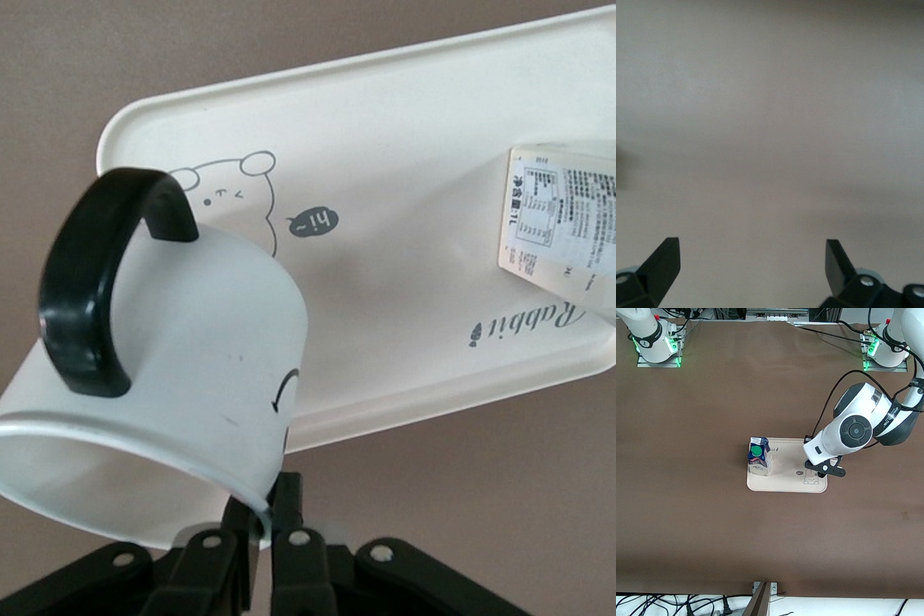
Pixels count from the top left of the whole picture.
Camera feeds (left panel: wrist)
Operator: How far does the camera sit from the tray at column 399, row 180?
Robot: About 0.279 m.
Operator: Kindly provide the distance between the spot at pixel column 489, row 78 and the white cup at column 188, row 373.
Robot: About 0.239 m.
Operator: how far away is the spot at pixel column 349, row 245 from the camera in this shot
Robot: About 0.287 m.
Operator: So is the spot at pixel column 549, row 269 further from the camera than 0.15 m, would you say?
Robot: Yes.
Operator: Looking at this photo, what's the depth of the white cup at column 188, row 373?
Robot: About 0.119 m.
